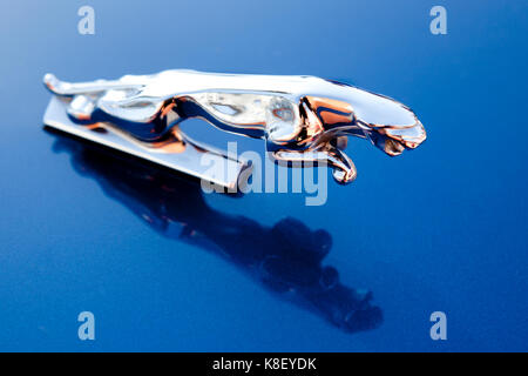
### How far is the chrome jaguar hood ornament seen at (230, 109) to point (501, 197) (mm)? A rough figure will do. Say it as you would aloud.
one hundred thirty-three millimetres

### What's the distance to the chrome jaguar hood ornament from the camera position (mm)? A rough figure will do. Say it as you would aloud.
four hundred seventeen millimetres

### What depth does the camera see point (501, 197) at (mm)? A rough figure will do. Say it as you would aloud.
four hundred thirty-nine millimetres

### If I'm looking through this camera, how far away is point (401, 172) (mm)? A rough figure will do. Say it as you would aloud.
four hundred fifty-one millimetres

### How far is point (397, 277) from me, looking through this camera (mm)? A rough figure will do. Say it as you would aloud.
four hundred seventeen millimetres

